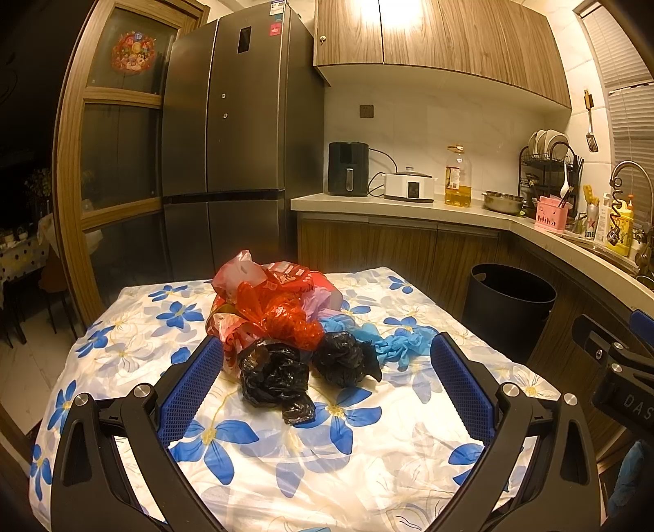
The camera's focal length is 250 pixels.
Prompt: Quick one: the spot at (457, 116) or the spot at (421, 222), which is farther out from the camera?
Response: The spot at (457, 116).

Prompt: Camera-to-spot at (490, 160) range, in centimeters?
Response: 124.0 centimeters.

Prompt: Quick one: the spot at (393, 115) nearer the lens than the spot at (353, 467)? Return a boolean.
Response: False

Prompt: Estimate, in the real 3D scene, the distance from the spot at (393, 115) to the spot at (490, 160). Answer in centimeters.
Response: 67.5 centimeters.

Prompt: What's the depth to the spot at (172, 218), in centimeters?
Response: 112.3 centimeters.

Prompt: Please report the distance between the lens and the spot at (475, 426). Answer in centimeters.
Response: 6.2 centimeters.

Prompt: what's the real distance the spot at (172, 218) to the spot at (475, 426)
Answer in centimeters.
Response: 138.9 centimeters.

